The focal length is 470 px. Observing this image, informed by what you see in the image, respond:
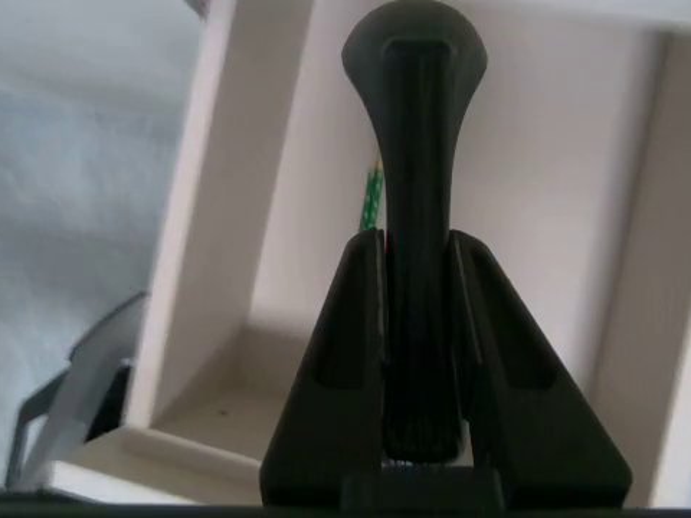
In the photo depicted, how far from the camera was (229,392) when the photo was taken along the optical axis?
17.42 inches

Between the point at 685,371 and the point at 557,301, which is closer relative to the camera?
the point at 685,371

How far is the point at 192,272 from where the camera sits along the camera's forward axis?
13.55 inches

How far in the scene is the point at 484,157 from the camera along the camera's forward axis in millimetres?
444

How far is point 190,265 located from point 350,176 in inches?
7.08

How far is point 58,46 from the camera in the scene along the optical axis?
55.5cm

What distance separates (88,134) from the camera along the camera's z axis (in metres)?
1.016

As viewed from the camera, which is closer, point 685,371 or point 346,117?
point 685,371

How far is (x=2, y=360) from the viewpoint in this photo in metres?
1.046

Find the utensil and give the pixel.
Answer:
(416, 87)

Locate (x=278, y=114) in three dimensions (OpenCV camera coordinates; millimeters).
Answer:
(-59, -129, 425)

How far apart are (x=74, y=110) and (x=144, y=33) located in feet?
2.273

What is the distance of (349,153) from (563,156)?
0.668ft

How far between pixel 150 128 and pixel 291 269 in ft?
2.254

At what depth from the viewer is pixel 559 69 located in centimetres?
43.6

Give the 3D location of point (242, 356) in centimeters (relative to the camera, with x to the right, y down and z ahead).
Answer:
(-9.9, 9.5, 46.7)

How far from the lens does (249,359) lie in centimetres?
46.7

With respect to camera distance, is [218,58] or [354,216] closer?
[218,58]
